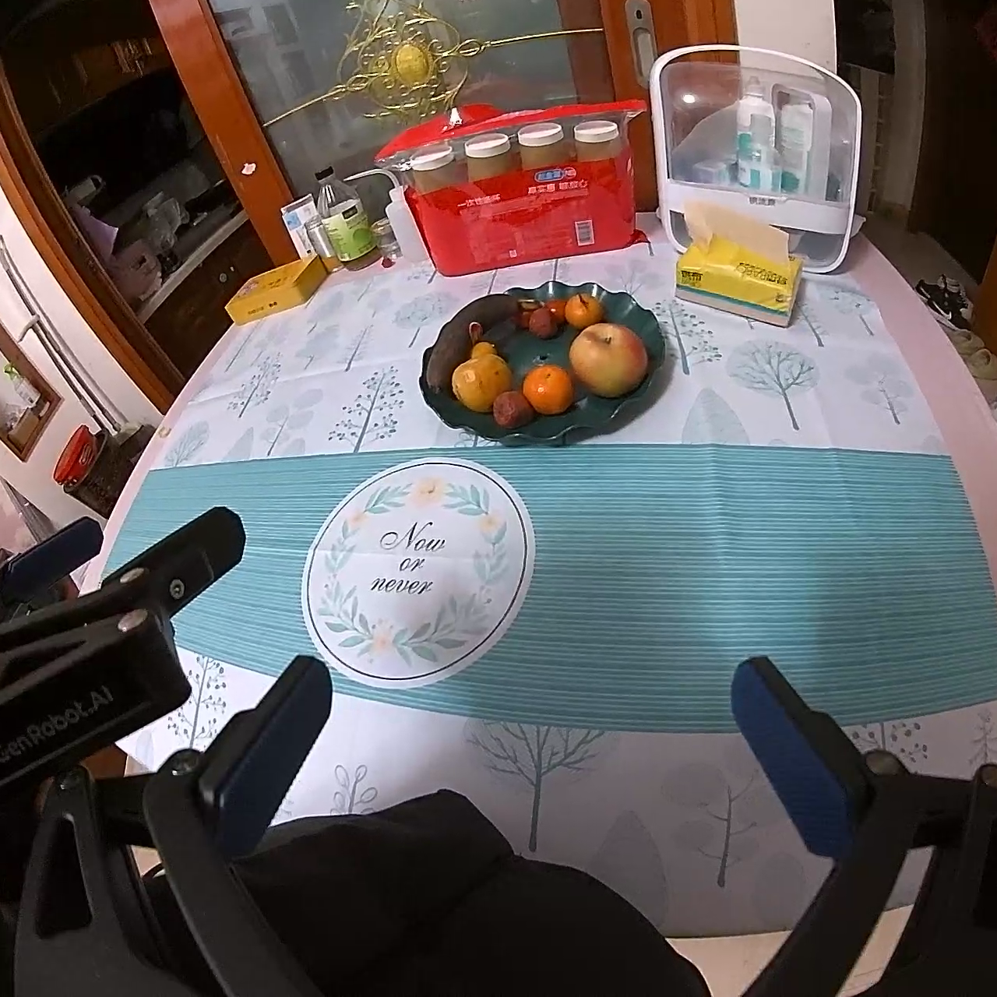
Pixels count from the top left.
Measured across, the orange located at [549, 386] comes to 4.5 centimetres.
The distance between the lens and the orange located at [549, 386] is 39.7 centimetres.
The actual distance between the dark green scalloped bowl located at [592, 411] and the big red-yellow apple located at [605, 355] is close to 5.4 centimetres.
The dark green scalloped bowl located at [592, 411] appears at a camera distance of 40.8 centimetres.
